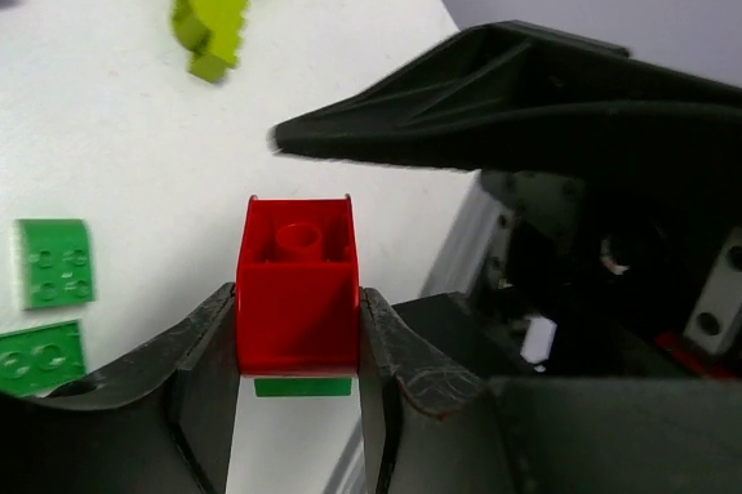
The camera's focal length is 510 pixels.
To sit in the horizontal centre of the image, should the green lego at (x=26, y=361) move right or left?
Right.
As the frame is displayed, does the green brick at (x=54, y=248) sit down or up from the green lego at (x=26, y=361)?
Up.
